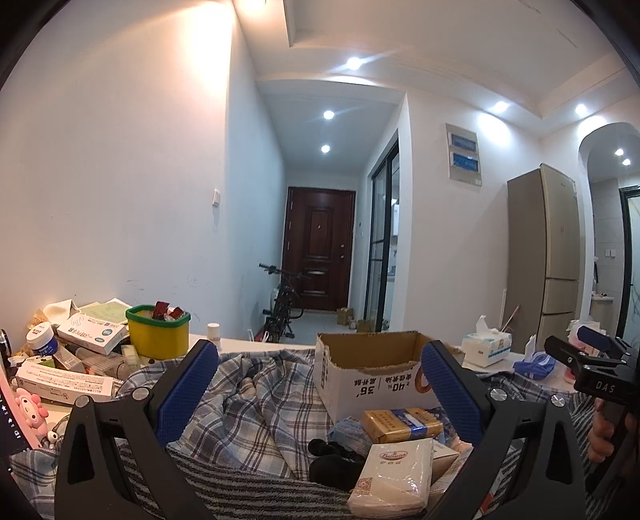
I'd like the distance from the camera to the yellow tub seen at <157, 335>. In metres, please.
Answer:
Looks like 0.381 meters.
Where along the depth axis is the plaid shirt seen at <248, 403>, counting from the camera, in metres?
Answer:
That's 0.290 meters.
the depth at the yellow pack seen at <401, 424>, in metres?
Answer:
0.217 meters or so.
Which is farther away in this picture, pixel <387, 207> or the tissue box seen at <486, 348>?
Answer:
Pixel <387, 207> is farther.
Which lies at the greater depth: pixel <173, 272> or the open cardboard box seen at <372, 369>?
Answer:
pixel <173, 272>
